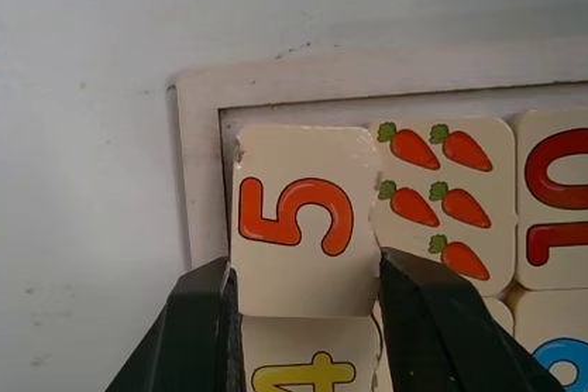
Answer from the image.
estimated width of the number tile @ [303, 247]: 0.025 metres
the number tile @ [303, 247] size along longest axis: 0.034 metres
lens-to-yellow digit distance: 0.114 metres
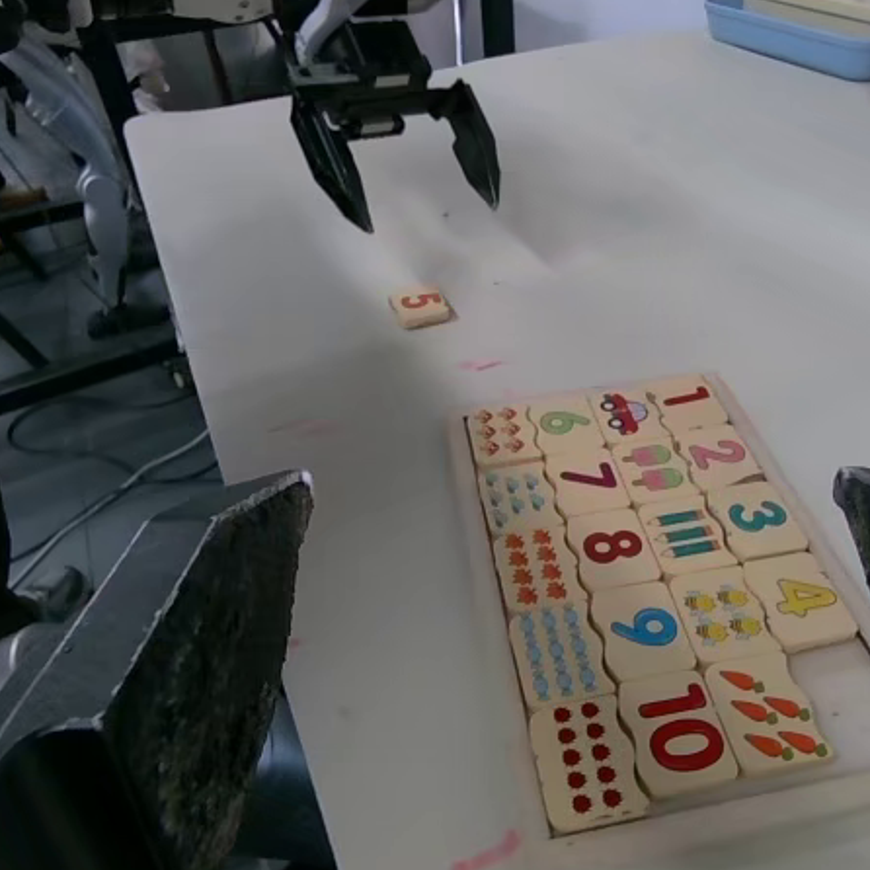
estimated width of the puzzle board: 0.128 metres
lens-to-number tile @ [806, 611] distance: 0.252 metres
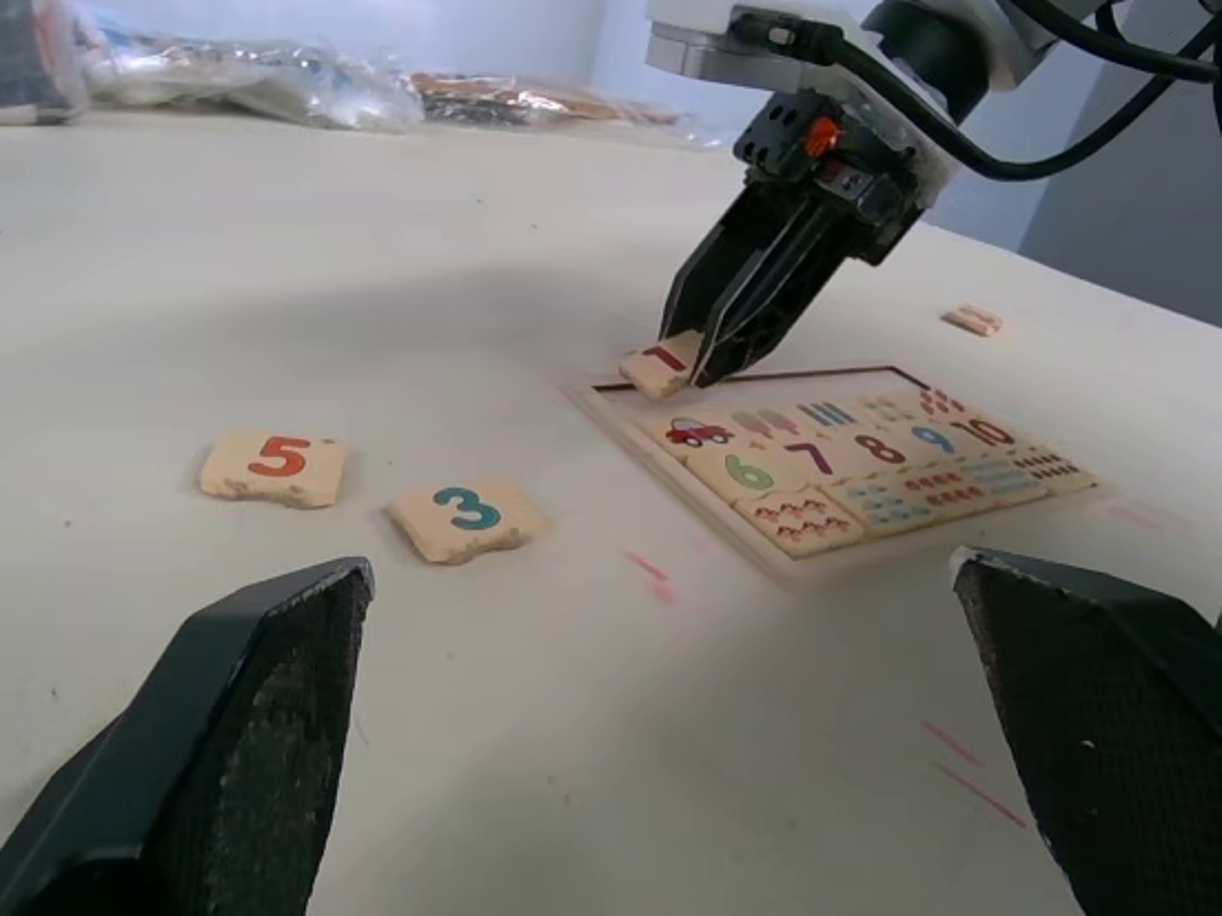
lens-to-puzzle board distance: 0.309 metres
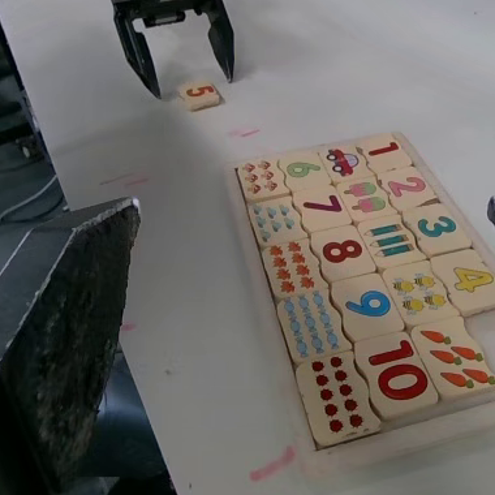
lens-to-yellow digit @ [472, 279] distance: 0.256 metres
